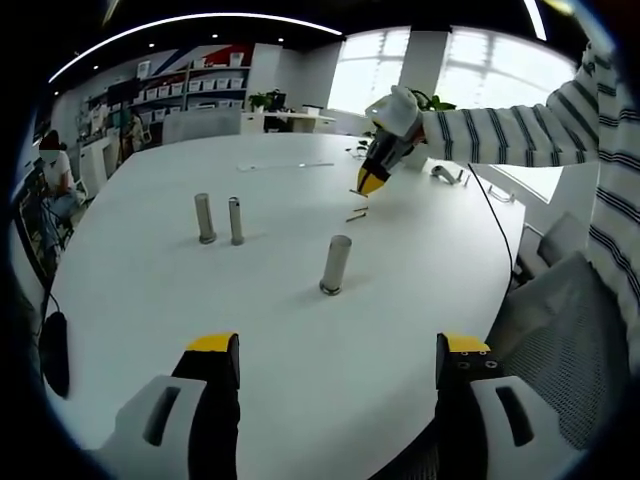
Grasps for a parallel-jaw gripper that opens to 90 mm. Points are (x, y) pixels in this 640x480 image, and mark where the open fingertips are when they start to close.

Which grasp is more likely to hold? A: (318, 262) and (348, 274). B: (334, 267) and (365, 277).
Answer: A

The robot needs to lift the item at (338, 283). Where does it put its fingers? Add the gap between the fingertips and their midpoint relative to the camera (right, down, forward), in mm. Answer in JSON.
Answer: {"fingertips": [[316, 270], [354, 260]], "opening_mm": 46, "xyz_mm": [3, 21, 213]}

